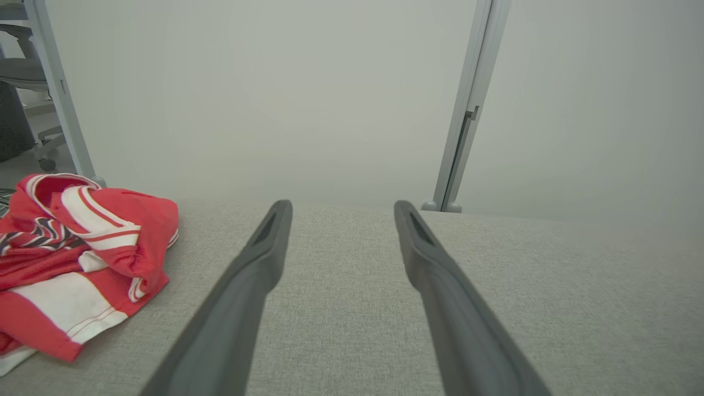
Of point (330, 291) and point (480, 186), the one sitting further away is point (480, 186).
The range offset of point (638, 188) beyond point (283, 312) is 45 cm.
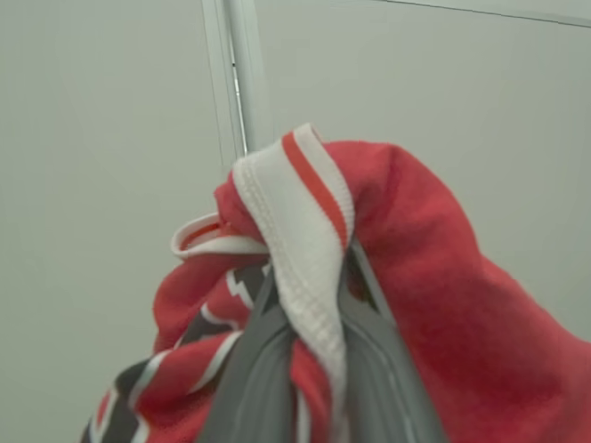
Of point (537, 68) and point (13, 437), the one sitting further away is point (537, 68).
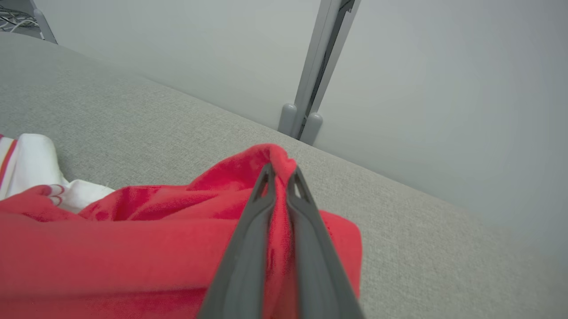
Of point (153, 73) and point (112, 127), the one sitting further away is point (153, 73).
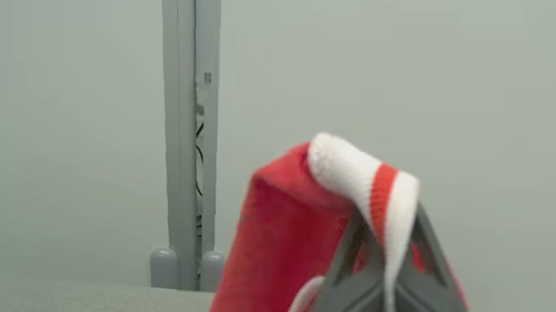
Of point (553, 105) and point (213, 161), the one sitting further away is point (213, 161).
